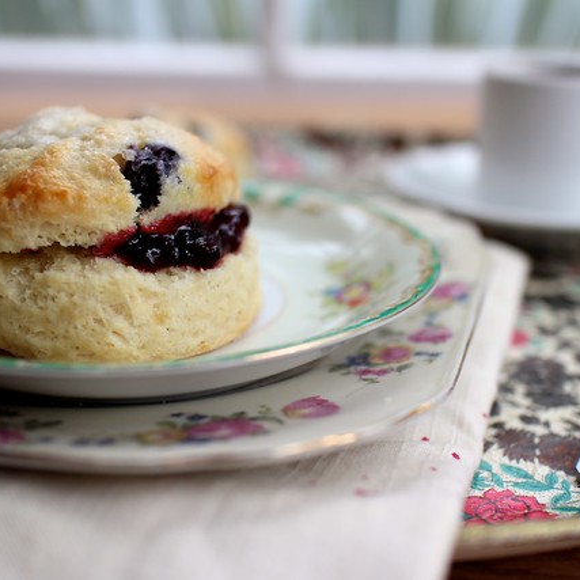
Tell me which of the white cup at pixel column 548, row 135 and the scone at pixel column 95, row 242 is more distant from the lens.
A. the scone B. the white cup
B.
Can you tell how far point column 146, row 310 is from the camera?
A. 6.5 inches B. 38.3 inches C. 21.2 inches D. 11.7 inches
D.
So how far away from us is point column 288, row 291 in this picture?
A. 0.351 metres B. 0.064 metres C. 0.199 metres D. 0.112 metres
A.
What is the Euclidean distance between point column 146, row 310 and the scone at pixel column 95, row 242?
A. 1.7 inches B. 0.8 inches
B.
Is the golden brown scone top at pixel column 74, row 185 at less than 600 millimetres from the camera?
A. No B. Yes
B.
